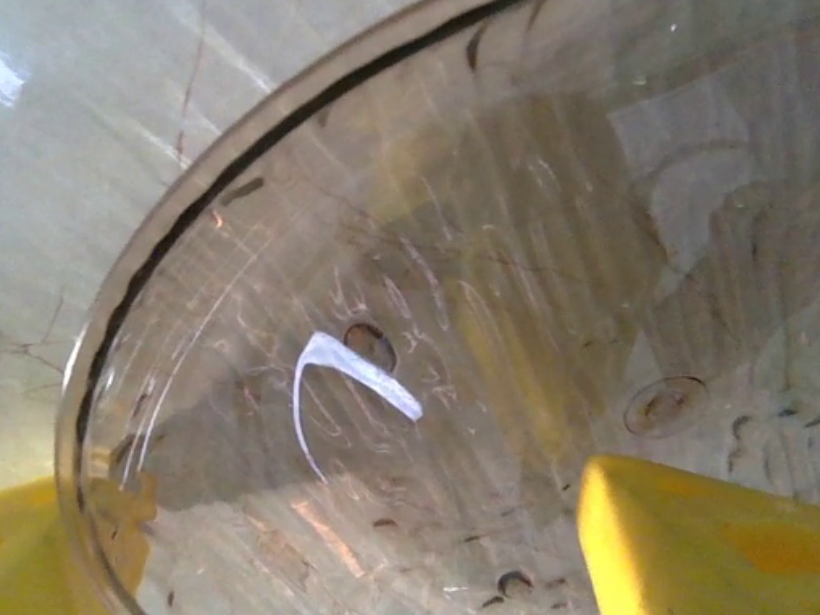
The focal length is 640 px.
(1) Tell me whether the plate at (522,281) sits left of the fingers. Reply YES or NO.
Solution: NO
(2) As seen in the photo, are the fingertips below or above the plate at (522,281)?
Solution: below
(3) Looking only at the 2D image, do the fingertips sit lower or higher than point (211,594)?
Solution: higher
